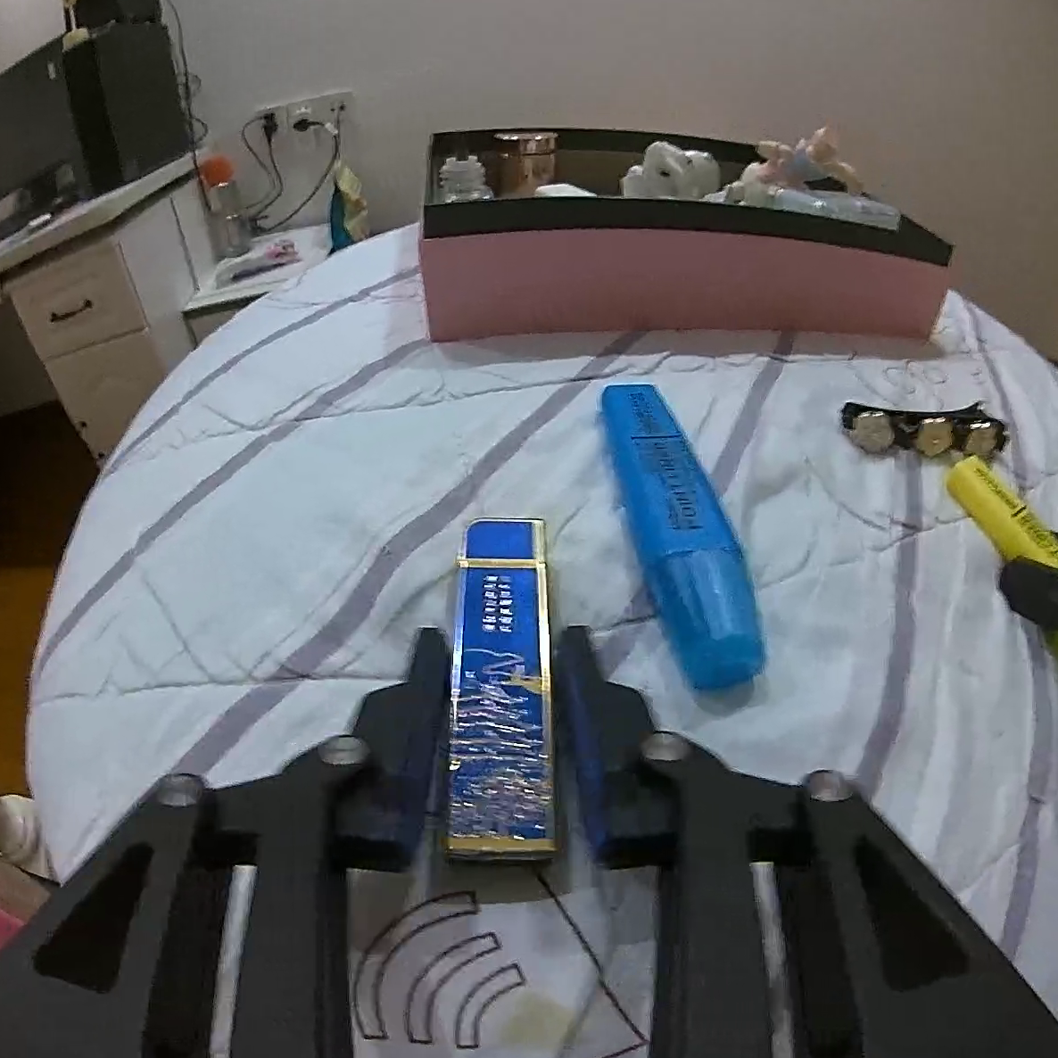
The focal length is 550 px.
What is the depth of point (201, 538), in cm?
14.2
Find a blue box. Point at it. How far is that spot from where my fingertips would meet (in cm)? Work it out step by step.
Where the fingertips would meet: at (495, 648), depth ≈ 13.1 cm
Blue box: at (500, 631), depth ≈ 11.1 cm
Forward = object depth − fingertip depth = 11.1 − 13.1 = -2.0 cm
Right of the fingertips ≈ 0.1 cm
Down from the fingertips ≈ -0.9 cm
Total distance = √(forward² + right² + down²) = √((-2.0)² + 0.1² + (-0.9)²) = 2.2 cm
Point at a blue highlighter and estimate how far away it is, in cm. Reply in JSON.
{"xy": [679, 532], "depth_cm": 12.5}
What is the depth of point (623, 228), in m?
0.190
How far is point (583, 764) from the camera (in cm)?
8.1
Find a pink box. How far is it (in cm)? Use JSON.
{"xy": [679, 283], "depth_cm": 20.7}
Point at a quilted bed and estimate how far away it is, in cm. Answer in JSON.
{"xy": [331, 471], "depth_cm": 16.1}
